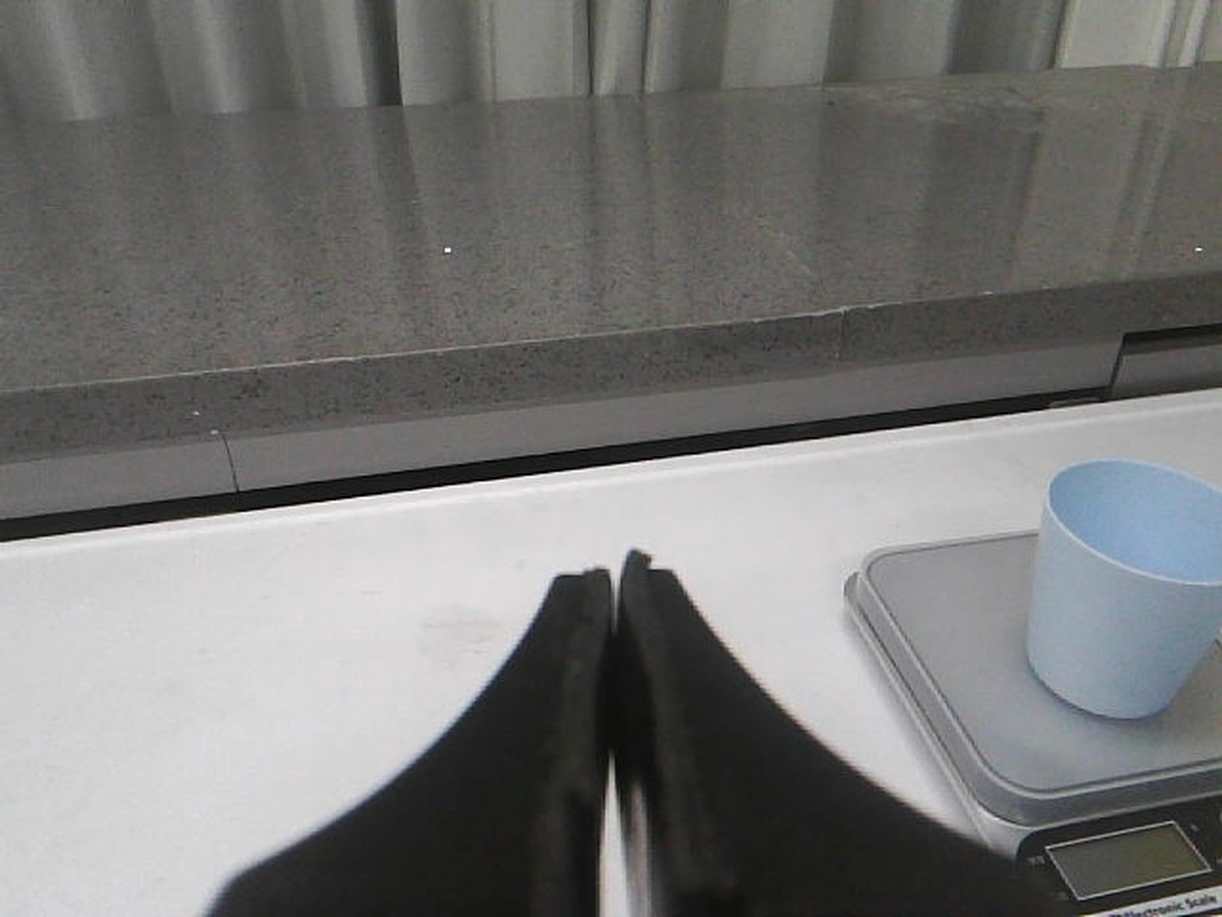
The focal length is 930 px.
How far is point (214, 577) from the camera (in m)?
0.506
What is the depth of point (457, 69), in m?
1.069
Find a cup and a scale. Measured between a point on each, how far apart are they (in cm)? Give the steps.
Cup: at (1127, 587), depth: about 33.5 cm
Scale: at (1104, 807), depth: about 35.5 cm
Offset in the image plane: about 8.6 cm
Depth offset = 35.5 - 33.5 = 2.0 cm
Total distance = sqrt(offset in the image plane^2 + depth offset^2) = sqrt(8.6^2 + 2.0^2) = 8.8 cm
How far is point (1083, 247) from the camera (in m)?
0.669
